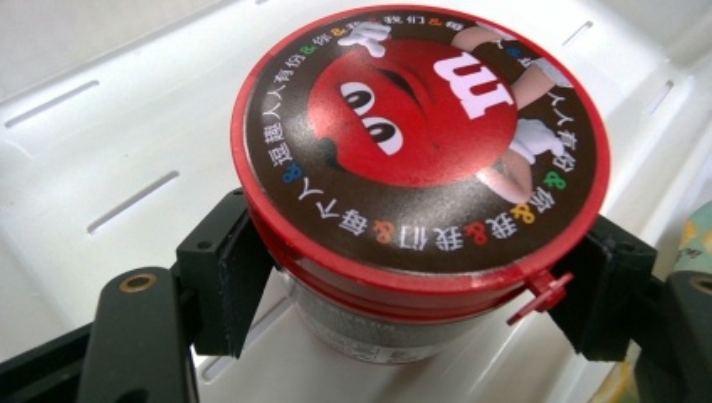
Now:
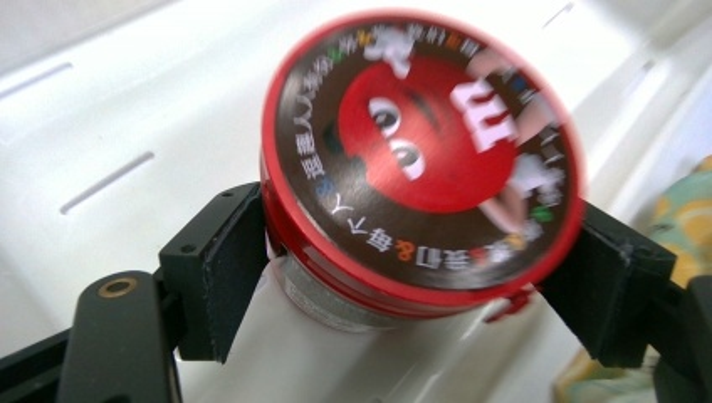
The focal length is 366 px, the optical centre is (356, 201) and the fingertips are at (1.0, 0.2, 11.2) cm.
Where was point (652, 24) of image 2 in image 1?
[673, 42]
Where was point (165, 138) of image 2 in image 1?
[190, 156]
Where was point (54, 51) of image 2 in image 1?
[82, 69]
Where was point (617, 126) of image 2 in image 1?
[642, 145]
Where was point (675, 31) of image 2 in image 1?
[697, 49]
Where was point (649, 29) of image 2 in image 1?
[669, 47]
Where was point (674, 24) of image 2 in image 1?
[696, 42]
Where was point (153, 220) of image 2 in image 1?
[177, 238]
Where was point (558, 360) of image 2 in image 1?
[587, 388]
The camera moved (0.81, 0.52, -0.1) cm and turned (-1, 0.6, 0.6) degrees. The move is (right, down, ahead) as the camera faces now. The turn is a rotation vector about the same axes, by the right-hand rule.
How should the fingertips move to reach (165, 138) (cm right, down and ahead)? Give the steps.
Match in image 1: (190, 156)
Lens distortion: small
Without the rotation = (190, 156) rotated by (1, -0.6, -0.6) degrees = (184, 151)
Parallax in x = 184 - 165 = 19 px
Pixels from centre = 184 - 356 = -172 px
Depth = (focal length × move right - pixels from centre × move ahead) / parallax = (366 × 0.81 - (-172) × (-0.1)) / 19 = (296.46 - 17.2) / 19 = 279.26 / 19 = 14.7 cm
Right of the camera = (x - centre x) × depth / focal length = (165 - 356) × 14.7 / 366 = -7.7 cm
Down from the camera = (y - centre y) × depth / focal length = (138 - 201) × 14.7 / 366 = -2.5 cm
Offset = (right, down, depth) - fingertips = (-7.7, -2.5, 14.7) - (1.0, 0.2, 11.2) = (-8.7, -2.7, 3.5) cm
Between the fingers? no
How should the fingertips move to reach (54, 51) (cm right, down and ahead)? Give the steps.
Match in image 1: (82, 69)
Lens distortion: small
Without the rotation = (82, 69) rotated by (1, -0.6, -0.6) degrees = (73, 64)
Parallax in x = 73 - 54 = 19 px
Pixels from centre = 73 - 356 = -283 px
Depth = (focal length × move right - pixels from centre × move ahead) / parallax = (366 × 0.81 - (-283) × (-0.1)) / 19 = (296.46 - 28.3) / 19 = 268.16 / 19 = 14.1 cm
Right of the camera ≈ -11.8 cm
Down from the camera ≈ -5.9 cm
Offset = (right, down, depth) - fingertips = (-11.8, -5.9, 14.1) - (1.0, 0.2, 11.2) = (-12.8, -6.1, 2.9) cm
Between the fingers? no
